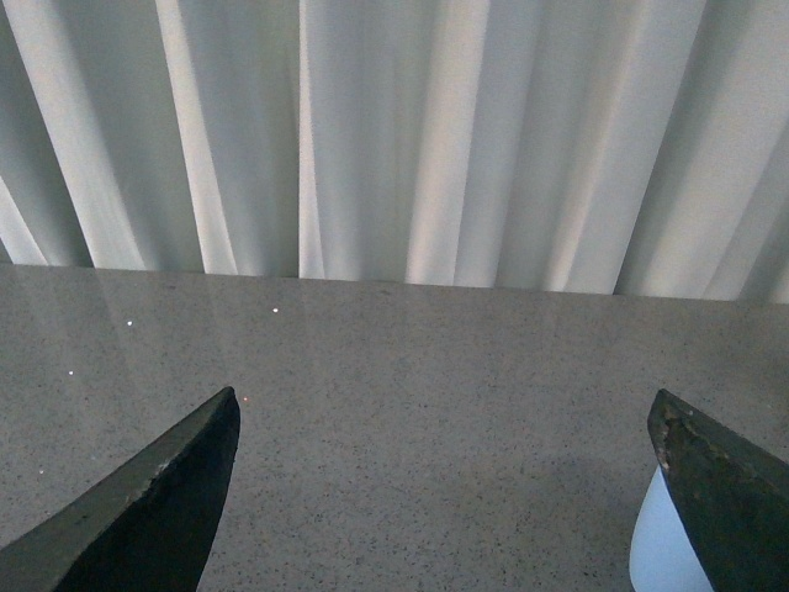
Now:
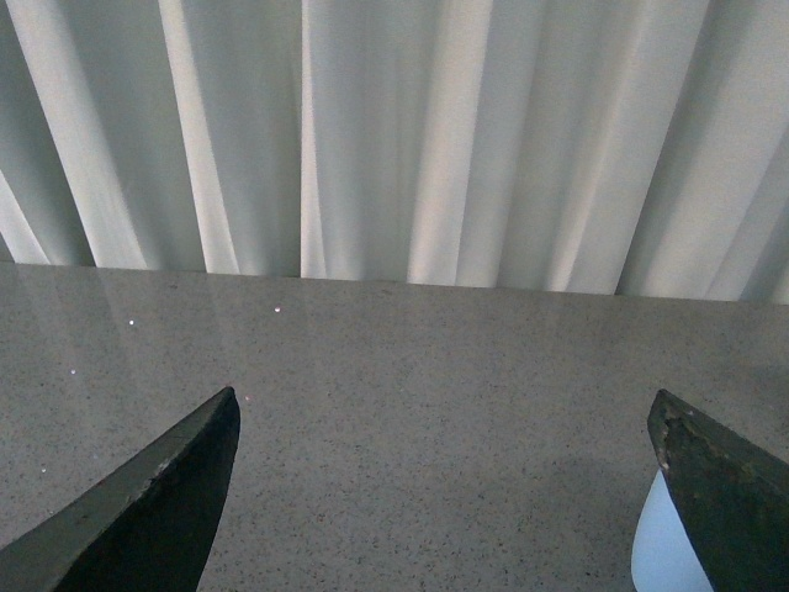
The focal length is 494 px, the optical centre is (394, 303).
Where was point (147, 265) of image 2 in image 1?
[145, 266]
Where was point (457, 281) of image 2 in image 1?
[456, 281]
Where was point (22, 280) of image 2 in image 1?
[20, 281]
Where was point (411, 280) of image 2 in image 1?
[409, 280]
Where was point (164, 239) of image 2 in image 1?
[162, 240]
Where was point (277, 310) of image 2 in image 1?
[276, 310]
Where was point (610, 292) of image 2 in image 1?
[609, 292]
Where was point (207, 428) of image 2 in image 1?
on the gripper
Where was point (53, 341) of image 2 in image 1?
[51, 342]
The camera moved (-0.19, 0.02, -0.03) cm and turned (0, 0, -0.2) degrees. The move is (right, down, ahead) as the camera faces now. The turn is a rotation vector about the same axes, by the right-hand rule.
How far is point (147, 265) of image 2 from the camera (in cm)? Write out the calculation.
In image 1: (145, 266)
Lens distortion: small
Corrected for the turn = (145, 266) rotated by (0, 0, 0.2) degrees = (145, 265)
Shift in x = 145 − 147 = -2 px, too small to triangulate
Estimated depth ≈ 68.3 cm
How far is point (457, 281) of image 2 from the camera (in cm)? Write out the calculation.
In image 1: (456, 281)
Lens distortion: small
Corrected for the turn = (456, 281) rotated by (0, 0, 0.2) degrees = (456, 281)
Shift in x = 456 − 457 = -1 px, too small to triangulate
Estimated depth ≈ 68.2 cm
